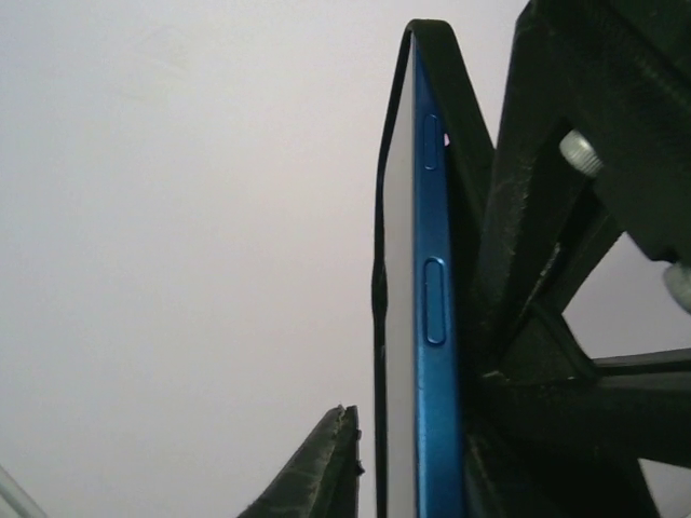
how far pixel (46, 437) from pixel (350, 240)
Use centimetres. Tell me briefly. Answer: About 39.8 cm.
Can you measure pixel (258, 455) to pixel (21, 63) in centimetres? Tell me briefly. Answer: ~44.4 cm
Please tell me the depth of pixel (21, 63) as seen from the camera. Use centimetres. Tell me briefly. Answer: Approximately 45.0 cm.
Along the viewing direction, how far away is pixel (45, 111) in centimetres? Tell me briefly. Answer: 45.6 cm.
